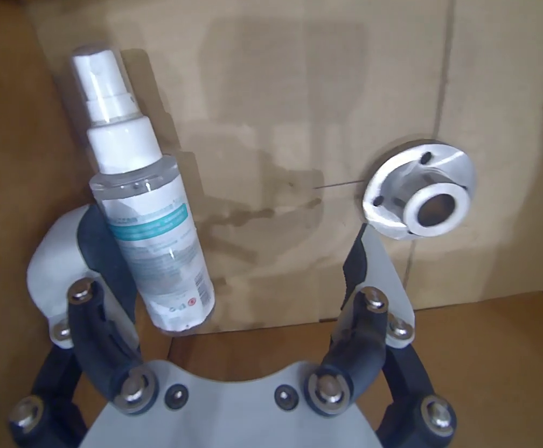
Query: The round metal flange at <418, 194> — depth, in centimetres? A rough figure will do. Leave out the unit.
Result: 13
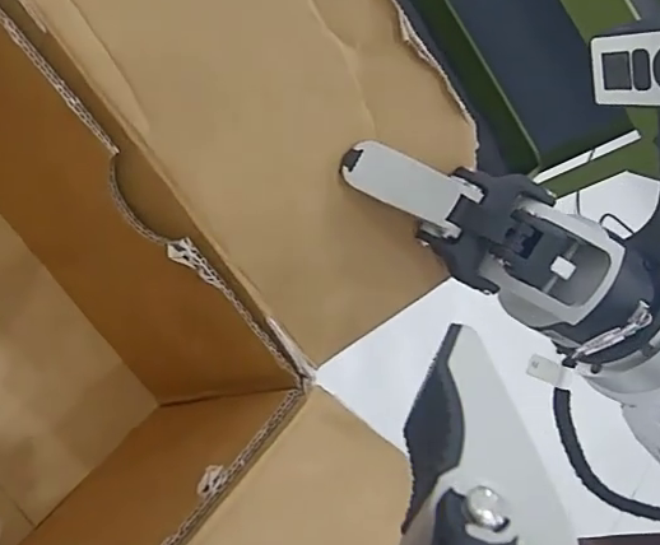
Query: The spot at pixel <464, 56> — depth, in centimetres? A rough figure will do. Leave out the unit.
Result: 122
